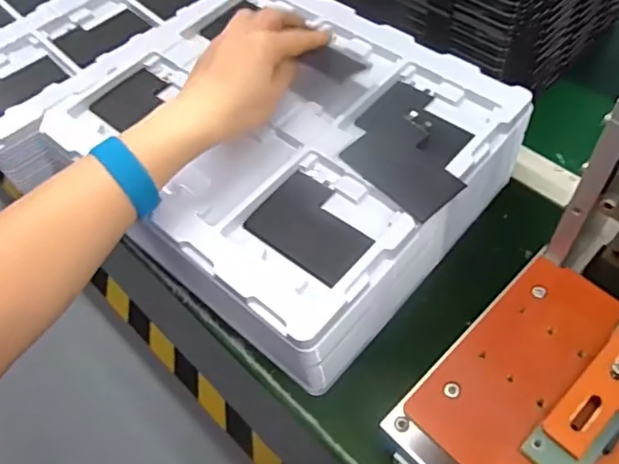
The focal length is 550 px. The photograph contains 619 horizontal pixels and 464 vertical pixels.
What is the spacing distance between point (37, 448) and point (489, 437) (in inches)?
22.94

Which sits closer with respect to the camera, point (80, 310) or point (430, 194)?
point (430, 194)

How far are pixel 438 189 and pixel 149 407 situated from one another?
2.638 feet

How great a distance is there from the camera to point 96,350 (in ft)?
3.448

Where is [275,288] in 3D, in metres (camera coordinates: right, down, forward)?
(-0.022, 0.038, 0.371)

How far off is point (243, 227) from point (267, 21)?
0.523 feet

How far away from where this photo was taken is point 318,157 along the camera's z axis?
0.429 meters

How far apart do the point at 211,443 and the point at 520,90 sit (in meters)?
0.887

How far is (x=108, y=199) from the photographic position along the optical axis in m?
0.349

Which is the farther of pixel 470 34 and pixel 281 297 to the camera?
pixel 470 34

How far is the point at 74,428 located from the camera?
0.783m

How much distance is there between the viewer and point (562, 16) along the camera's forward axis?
1.627ft

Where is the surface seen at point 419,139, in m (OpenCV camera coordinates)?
(0.086, -0.072, 0.423)

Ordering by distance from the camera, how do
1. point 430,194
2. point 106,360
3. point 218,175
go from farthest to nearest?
point 106,360, point 218,175, point 430,194

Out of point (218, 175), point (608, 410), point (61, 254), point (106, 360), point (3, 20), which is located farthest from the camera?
point (106, 360)

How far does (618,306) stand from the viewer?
1.040 ft

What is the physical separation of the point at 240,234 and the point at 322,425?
0.157 m

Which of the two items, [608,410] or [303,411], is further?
[303,411]

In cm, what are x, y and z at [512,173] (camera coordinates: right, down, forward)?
(19.2, -5.5, 51.1)

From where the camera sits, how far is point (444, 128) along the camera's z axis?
16.86 inches

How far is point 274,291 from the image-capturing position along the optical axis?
369 millimetres

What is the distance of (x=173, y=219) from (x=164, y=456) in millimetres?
640

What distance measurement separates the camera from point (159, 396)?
1.081 m
